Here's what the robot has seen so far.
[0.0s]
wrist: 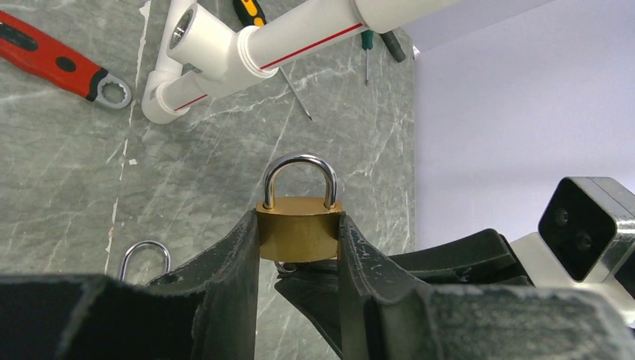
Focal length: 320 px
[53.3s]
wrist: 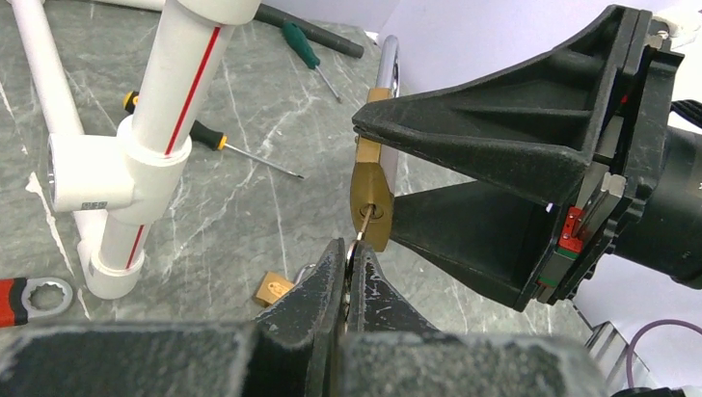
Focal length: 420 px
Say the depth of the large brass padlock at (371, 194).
It's 157 mm away.
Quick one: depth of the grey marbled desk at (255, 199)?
I'd say 455 mm.
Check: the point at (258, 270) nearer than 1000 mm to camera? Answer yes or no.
Yes
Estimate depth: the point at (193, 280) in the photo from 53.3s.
The point at (193, 280) in the photo from 53.3s sits about 370 mm away.
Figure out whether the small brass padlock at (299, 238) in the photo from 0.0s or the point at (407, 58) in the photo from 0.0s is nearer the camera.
Closer: the small brass padlock at (299, 238) in the photo from 0.0s
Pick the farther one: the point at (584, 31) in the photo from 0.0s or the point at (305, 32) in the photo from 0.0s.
The point at (584, 31) in the photo from 0.0s lies farther out.
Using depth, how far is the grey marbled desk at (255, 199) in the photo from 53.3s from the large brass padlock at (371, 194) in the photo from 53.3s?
Close to 318 mm.
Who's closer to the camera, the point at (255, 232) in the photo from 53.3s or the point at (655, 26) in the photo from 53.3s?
That would be the point at (655, 26) in the photo from 53.3s.
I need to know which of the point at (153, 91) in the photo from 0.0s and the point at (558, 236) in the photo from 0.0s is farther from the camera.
The point at (153, 91) in the photo from 0.0s, by depth.
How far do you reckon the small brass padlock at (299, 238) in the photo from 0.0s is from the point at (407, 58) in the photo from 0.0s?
My estimate is 761 mm.
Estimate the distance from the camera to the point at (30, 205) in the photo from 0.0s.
Around 258 mm.
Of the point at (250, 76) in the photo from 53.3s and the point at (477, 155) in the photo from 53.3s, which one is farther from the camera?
The point at (250, 76) in the photo from 53.3s is the farther one.
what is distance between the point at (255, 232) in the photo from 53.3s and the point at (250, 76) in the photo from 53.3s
252 mm
